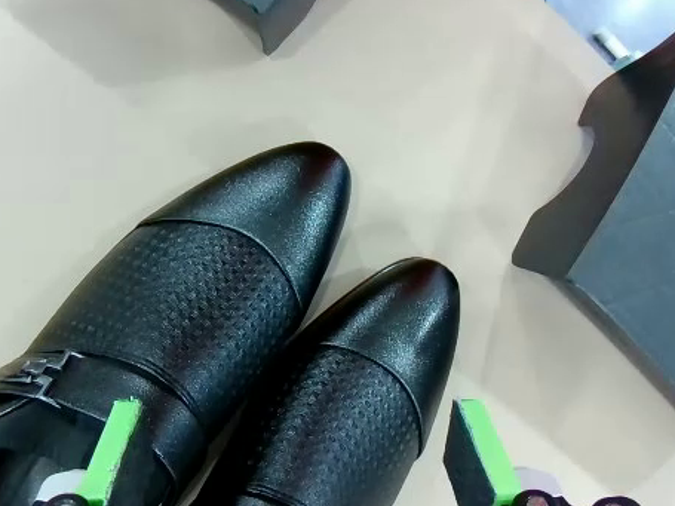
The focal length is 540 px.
Comparing the outer shoe at 349,385 with the surface at 571,224, the nearer to the camera is the outer shoe at 349,385.
The distance from the camera to the surface at 557,258 is 10.2 in.
The distance separating the surface at 557,258 and the outer shoe at 349,385 is roughly 5.1 in.
Judging by eye, the surface at 125,221 is 9.8 in from the camera.
Of the surface at 355,115 and the surface at 281,204, the camera is closer to the surface at 281,204.
The distance separating the surface at 352,383 and the surface at 663,158 is roughly 7.9 in.
The z-distance from the camera to the surface at 352,383 is 8.2 in.
The distance between the lens and the surface at 663,158 is 9.7 in.
